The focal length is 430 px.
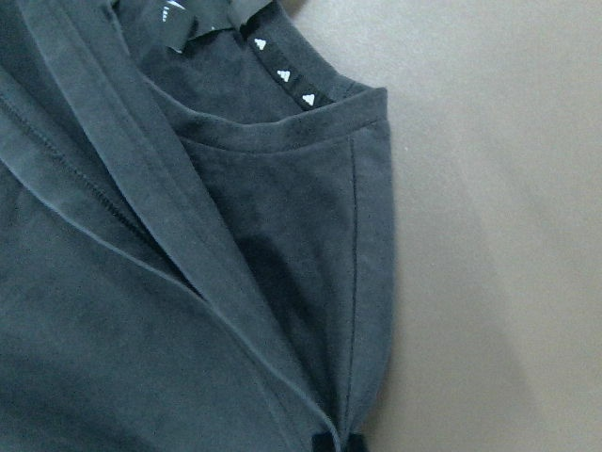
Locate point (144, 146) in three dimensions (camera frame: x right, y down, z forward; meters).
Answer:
(-0.068, -0.034, 0.188)

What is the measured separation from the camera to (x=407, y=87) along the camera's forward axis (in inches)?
8.14

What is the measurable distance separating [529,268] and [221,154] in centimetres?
14.7

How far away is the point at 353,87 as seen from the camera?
0.663ft

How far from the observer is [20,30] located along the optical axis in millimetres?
215

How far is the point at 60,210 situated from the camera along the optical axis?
7.76 inches

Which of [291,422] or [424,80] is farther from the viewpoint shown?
[424,80]

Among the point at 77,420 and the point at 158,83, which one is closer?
the point at 77,420

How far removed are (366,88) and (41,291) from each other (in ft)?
0.569

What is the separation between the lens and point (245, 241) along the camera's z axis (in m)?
0.200

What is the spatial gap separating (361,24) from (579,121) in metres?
0.110

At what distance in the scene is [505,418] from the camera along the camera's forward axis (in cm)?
18.0

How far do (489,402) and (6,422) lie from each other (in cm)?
20.1

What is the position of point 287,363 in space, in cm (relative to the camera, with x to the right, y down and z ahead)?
(-0.6, 5.2, 16.5)

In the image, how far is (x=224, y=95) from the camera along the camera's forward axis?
0.708 ft

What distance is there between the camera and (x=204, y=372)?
183 millimetres

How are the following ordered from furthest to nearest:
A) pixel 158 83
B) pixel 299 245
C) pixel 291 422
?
pixel 158 83
pixel 299 245
pixel 291 422

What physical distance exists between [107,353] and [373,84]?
0.173 metres

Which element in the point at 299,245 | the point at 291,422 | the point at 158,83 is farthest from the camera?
the point at 158,83

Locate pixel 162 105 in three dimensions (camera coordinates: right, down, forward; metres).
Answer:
(-0.069, -0.058, 0.214)

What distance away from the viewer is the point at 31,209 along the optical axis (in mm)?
204

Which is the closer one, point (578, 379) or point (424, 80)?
point (578, 379)

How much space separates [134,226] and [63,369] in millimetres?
68
